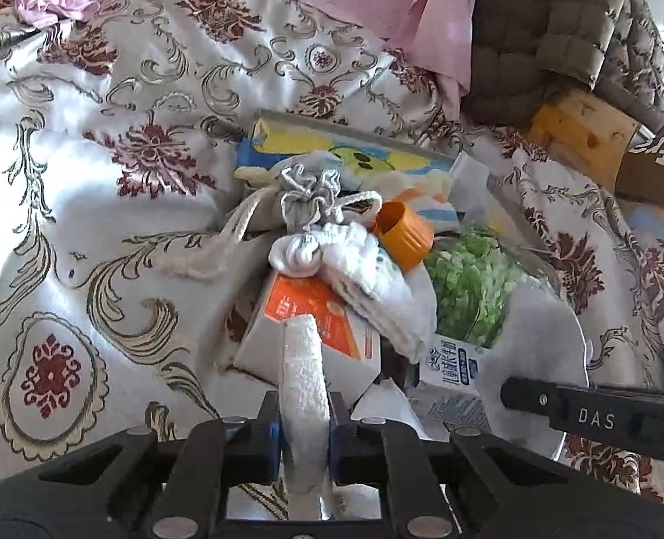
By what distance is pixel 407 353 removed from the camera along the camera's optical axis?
274 mm

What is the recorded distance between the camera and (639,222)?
0.58 metres

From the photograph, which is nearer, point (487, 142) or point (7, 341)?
point (7, 341)

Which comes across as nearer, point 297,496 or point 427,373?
point 297,496

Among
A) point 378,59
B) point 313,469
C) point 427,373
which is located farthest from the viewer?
point 378,59

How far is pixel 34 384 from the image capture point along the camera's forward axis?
16.7 centimetres

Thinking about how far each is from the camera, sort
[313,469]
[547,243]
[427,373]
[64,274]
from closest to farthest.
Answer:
1. [313,469]
2. [64,274]
3. [427,373]
4. [547,243]

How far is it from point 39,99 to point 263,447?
39.2 cm

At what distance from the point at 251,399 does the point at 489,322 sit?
194 millimetres

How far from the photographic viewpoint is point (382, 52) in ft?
2.43

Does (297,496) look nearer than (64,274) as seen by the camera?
Yes

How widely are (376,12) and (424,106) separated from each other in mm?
437

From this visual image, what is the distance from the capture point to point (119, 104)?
0.48m

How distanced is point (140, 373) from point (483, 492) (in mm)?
190

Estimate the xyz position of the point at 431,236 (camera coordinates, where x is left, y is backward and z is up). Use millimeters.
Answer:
(-81, -344, 27)

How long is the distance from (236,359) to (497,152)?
2.190 feet

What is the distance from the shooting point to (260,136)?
506mm

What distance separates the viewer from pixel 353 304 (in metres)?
0.27

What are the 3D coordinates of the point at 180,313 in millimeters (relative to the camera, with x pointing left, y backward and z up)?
(91, -251, -26)

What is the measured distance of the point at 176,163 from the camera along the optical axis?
41.5 centimetres

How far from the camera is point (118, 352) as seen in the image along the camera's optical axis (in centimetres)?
21.6

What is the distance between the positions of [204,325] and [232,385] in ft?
0.13

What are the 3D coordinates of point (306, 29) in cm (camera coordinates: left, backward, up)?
(4.0, -70.9, 44.2)
